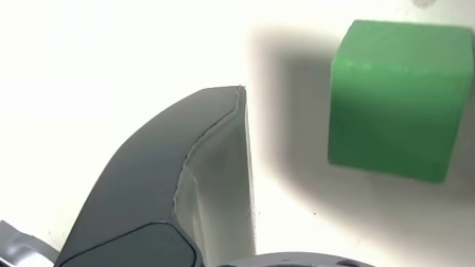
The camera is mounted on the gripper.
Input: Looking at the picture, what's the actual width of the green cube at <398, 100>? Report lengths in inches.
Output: It's about 1.5 in across.
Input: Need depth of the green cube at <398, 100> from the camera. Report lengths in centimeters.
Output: Its depth is about 12.4 cm.
